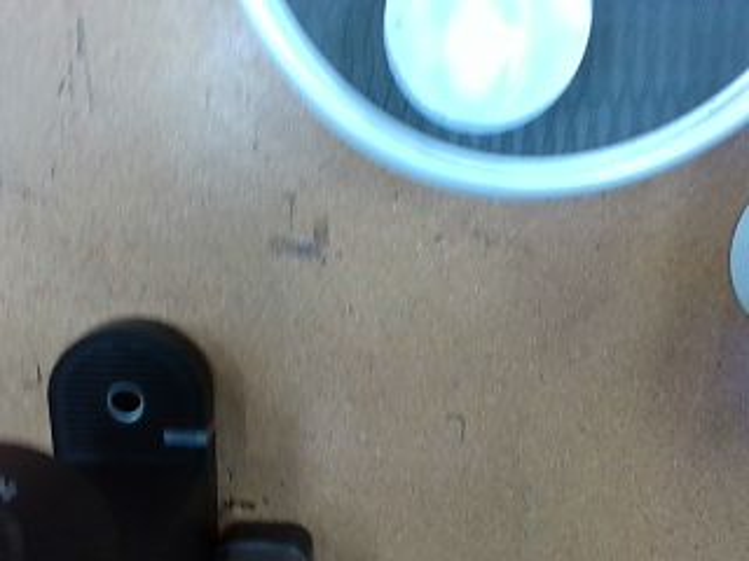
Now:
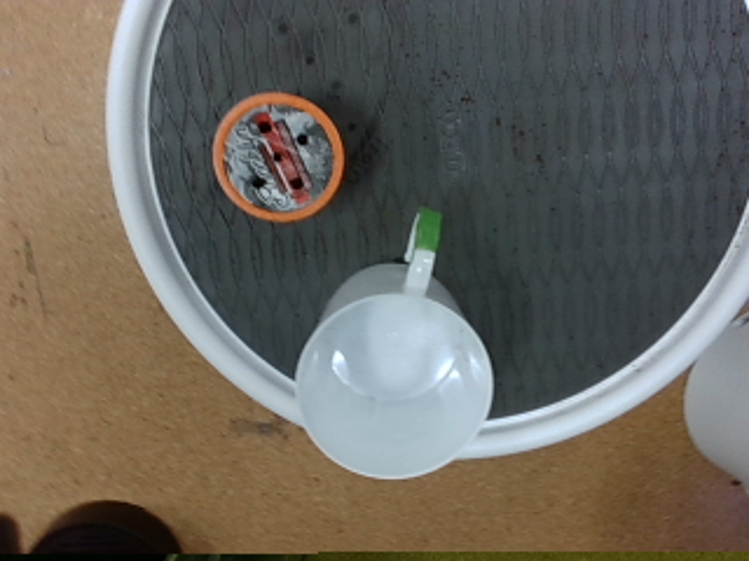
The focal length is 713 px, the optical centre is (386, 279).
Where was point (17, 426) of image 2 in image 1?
[53, 227]
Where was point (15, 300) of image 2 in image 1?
[62, 88]
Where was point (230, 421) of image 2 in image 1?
[269, 239]
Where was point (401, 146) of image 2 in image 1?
out of view
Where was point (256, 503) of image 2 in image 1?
[291, 330]
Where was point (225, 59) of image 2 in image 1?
out of view
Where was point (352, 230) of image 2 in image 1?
out of view
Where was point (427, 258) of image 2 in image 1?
out of view
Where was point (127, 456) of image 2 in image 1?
[164, 269]
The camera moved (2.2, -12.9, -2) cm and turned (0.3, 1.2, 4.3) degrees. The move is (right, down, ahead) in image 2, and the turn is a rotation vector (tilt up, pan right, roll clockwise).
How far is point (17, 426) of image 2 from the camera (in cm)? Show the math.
Same point in image 1: (53, 227)
Lens distortion: small
With the camera's turn undone = (53, 227) rotated by (-0.3, -1.2, -4.3) degrees = (32, 256)
Parallax in y = 256 - 426 = -170 px
Pixels from centre = 256 - 279 = -23 px
Depth = (focal length · move down - pixels from centre · move ahead) / parallax = (713 · (-12.9) - (-23) · (-2)) / (-170) = (-9197.7 - 46) / (-170) = -9243.7 / (-170) = 54.4 cm
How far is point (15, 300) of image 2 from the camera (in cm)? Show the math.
Same point in image 1: (62, 88)
Lens distortion: small
With the camera's turn undone = (62, 88) rotated by (-0.3, -1.2, -4.3) degrees = (31, 116)
Parallax in y = 116 - 300 = -184 px
Pixels from centre = 116 - 279 = -163 px
Depth = (focal length · move down - pixels from centre · move ahead) / parallax = (713 · (-12.9) - (-163) · (-2)) / (-184) = (-9197.7 - 326) / (-184) = -9523.7 / (-184) = 51.8 cm
